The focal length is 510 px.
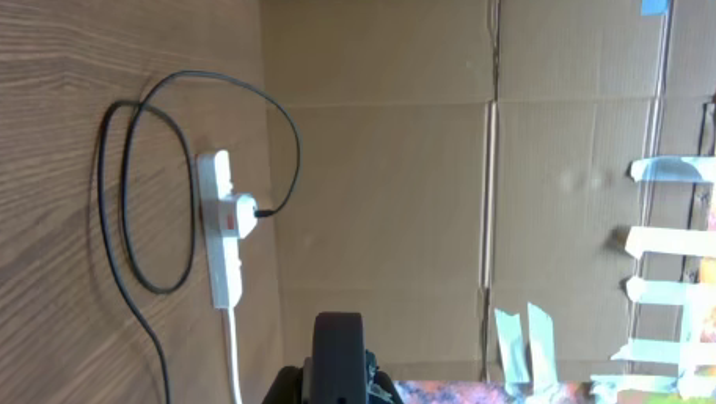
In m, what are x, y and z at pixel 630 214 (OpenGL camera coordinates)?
(0.532, -0.025, -1.009)

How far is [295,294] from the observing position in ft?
3.51

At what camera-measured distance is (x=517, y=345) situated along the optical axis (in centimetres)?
108.9

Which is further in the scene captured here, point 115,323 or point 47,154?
point 115,323

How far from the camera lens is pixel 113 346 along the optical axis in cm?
41.1

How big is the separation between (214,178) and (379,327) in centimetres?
60.2

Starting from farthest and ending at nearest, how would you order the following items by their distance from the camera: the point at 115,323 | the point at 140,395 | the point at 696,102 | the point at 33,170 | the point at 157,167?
the point at 696,102, the point at 157,167, the point at 140,395, the point at 115,323, the point at 33,170

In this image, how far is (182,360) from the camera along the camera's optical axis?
551 millimetres

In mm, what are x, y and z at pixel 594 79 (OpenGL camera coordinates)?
(432, 224, -949)

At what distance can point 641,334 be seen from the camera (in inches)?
42.17

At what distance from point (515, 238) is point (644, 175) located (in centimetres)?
26.5

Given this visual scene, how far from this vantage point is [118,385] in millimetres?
415

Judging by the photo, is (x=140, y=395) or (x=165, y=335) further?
(x=165, y=335)

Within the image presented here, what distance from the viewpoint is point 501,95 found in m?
0.96

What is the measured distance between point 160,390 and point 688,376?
1095mm

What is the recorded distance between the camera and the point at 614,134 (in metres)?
0.97

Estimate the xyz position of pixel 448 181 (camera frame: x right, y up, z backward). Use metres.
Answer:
(0.175, 0.040, -1.007)

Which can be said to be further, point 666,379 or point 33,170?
point 666,379

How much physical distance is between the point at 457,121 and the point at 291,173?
1.105 ft

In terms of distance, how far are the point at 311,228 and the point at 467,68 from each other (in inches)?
16.92

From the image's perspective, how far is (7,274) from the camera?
29.3 cm

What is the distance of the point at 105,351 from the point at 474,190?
761 millimetres

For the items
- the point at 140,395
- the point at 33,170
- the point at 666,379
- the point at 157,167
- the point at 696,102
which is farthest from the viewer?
the point at 666,379
